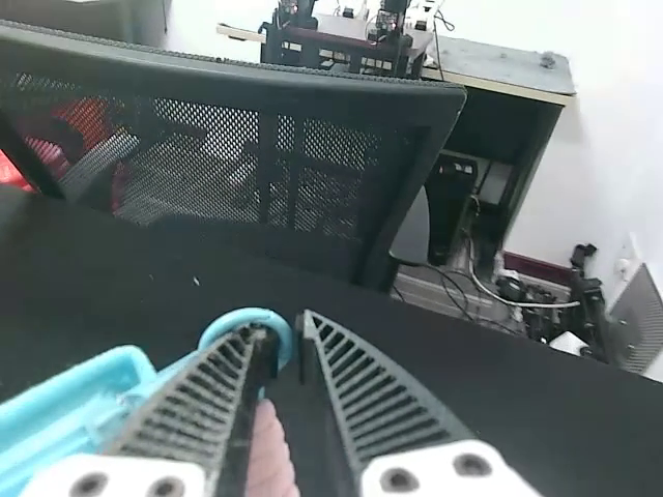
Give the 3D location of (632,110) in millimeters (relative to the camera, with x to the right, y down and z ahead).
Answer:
(791, -342, 1213)

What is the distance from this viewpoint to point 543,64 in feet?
4.196

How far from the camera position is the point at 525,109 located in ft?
4.174

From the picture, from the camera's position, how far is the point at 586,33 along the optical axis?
122.8 centimetres

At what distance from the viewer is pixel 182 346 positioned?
38.0 cm

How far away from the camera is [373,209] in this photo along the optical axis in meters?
0.467

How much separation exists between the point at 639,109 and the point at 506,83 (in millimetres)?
374

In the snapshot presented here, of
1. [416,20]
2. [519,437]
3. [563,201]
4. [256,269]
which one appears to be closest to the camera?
[519,437]

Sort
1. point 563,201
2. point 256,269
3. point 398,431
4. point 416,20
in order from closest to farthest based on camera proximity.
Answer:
point 398,431, point 256,269, point 416,20, point 563,201

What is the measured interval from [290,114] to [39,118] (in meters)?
0.258

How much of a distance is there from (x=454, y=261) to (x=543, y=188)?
34.1 cm

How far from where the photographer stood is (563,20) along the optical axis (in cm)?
125.4

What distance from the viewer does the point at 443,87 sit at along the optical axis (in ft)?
1.249

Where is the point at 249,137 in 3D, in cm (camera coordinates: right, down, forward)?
(-7.0, -9.8, 43.3)

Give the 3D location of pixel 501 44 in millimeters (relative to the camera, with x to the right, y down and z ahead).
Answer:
(514, -580, 1376)

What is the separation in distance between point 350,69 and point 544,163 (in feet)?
2.154

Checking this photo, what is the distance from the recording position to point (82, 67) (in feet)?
1.224

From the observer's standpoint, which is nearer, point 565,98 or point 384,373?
point 384,373

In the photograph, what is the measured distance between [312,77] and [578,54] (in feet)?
3.886

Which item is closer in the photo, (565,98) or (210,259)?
(210,259)

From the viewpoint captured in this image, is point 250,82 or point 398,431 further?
point 250,82

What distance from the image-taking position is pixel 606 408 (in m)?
0.365

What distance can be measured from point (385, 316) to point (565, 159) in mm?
1176
